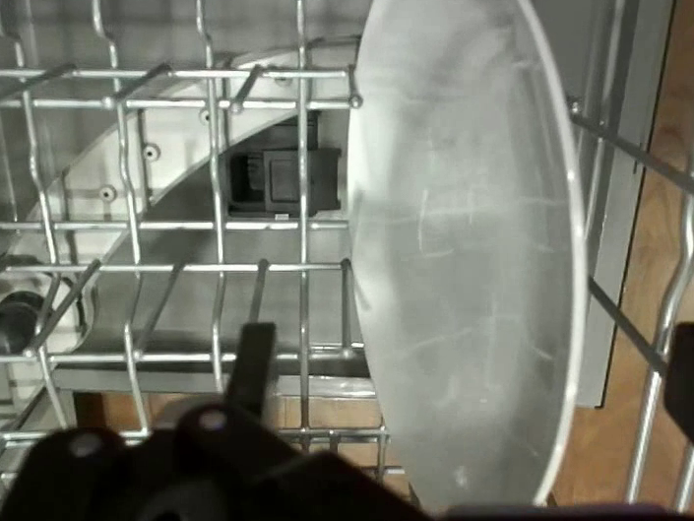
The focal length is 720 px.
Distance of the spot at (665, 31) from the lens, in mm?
679mm
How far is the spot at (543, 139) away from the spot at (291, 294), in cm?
65.2cm
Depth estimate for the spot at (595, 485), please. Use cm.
109.5cm
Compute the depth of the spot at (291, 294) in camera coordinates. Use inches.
31.6in
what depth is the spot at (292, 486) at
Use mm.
90mm
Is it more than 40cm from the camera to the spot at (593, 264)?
Yes
